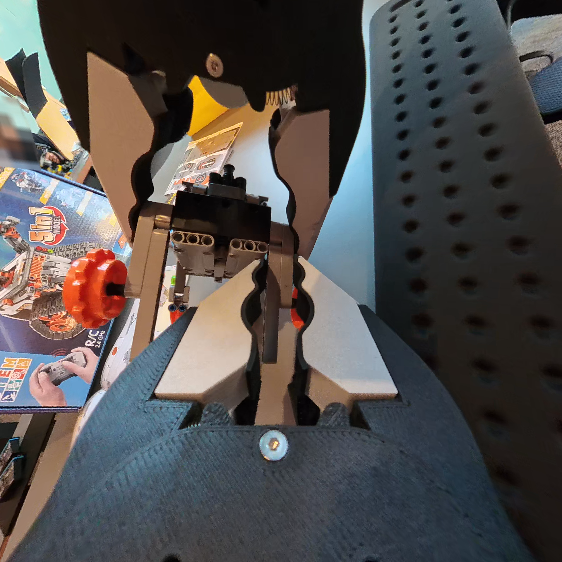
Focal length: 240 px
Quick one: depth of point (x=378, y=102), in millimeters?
~216 millimeters
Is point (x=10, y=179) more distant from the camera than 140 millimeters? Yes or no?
yes
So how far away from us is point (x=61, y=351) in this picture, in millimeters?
~309 millimeters
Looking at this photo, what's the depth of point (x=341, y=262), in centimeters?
~20.0 centimeters
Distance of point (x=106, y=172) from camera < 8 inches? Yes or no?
yes
